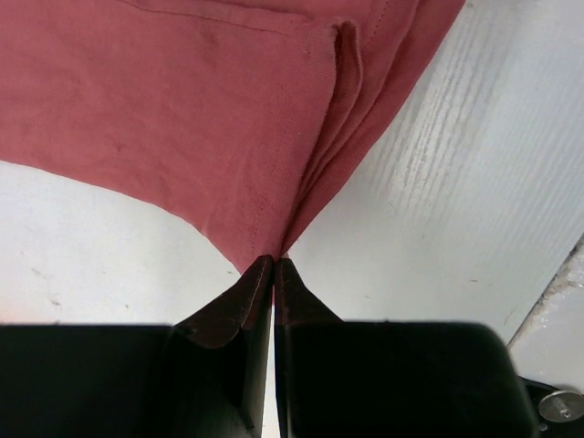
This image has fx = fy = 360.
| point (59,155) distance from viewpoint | 22.1 centimetres |
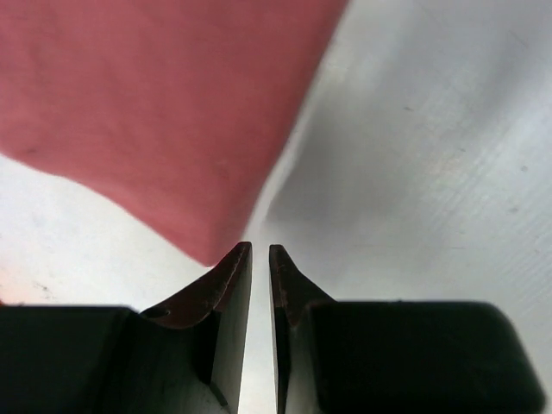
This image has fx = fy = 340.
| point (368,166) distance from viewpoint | 14.3 centimetres |
